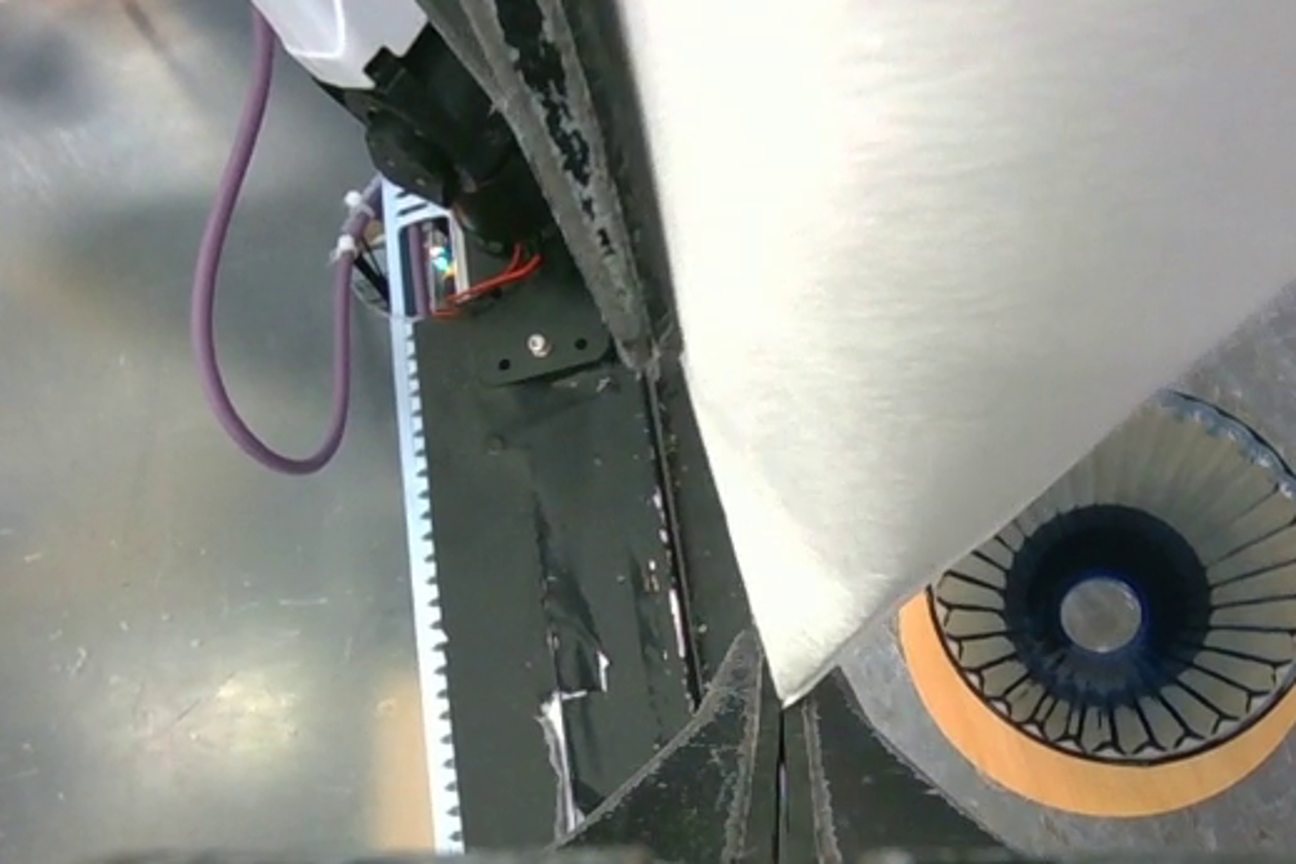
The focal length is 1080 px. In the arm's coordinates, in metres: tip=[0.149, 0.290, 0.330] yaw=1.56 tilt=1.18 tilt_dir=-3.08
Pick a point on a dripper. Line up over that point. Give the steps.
Dripper: at (1129, 590)
Going straight down, the gripper lands at: (926, 784)
Gap right in the image ~ 0.072 m
Gap up in the image ~ 0.049 m
Image right, in the arm's axes = (cos(yaw), sin(yaw)) = (cos(1.56), sin(1.56)) = (0.011, 1.000)
Image up, in the arm's axes = (-sin(yaw), cos(yaw)) = (-1.000, 0.011)
Move = gap right * image right + gap up * image up = 0.072 * (0.011, 1.000) + 0.049 * (-1.000, 0.011) = (-0.048, 0.073) m
Target = tip + move = (0.149, 0.290) + (-0.048, 0.073) = (0.101, 0.363) m
Length of the move = sqrt((-0.048)**2 + 0.073**2) = 0.087 m
Lined up before moving (within 0.02 m)? 0.087 >= 0.02, so no
